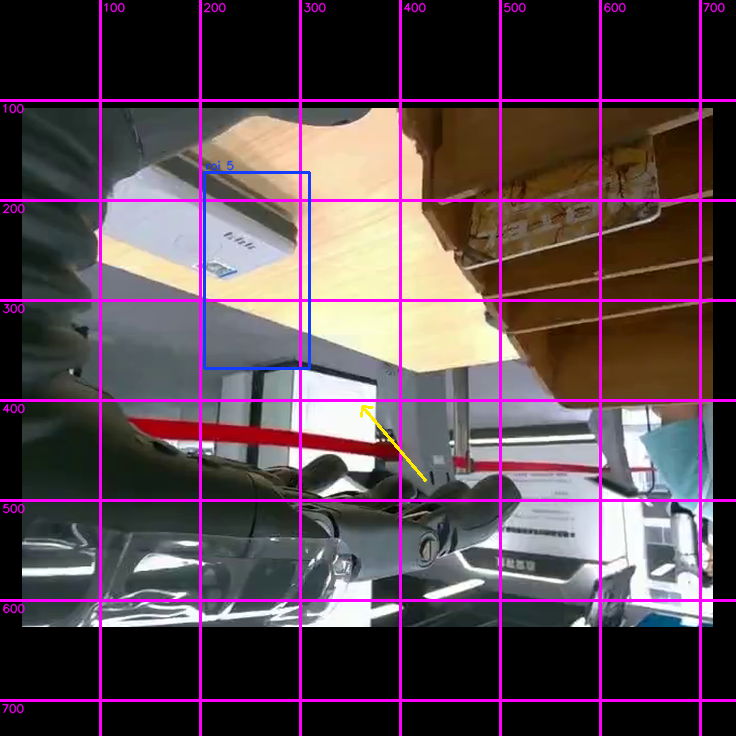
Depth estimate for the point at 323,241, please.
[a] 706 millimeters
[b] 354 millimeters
[b]
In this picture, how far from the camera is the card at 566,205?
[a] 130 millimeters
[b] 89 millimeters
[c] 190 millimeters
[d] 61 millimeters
[a]
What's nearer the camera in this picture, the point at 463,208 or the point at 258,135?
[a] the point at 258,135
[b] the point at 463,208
[b]
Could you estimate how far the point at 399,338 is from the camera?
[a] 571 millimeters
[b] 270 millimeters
[a]
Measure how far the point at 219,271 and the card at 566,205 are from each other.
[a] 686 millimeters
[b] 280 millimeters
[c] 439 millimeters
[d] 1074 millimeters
[b]
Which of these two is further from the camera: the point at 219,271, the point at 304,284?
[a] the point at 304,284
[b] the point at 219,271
[a]
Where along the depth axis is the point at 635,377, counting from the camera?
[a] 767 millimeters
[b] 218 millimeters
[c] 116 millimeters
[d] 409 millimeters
[b]
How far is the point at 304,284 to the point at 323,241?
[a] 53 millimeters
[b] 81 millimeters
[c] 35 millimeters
[b]
